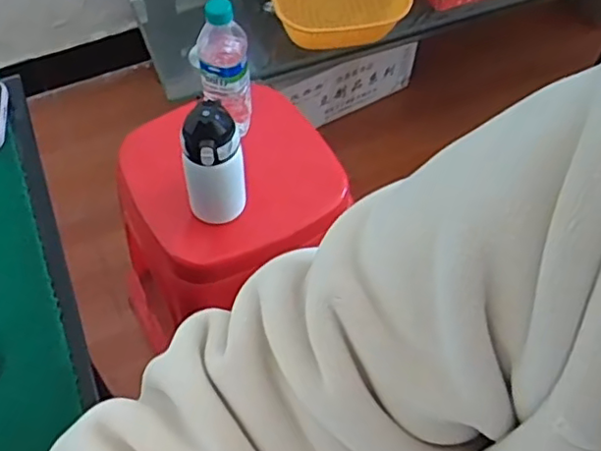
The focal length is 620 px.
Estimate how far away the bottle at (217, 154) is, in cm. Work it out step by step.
Edge pixels: (205, 99), (221, 225)
Actual size ~ 15.7 cm
Apparent size = sqrt((221 - 205)**2 + (225 - 99)**2) = 127 px
Depth = focal length * actual size / apparent size = 620 * 15.7 / 127 = 76.6 cm
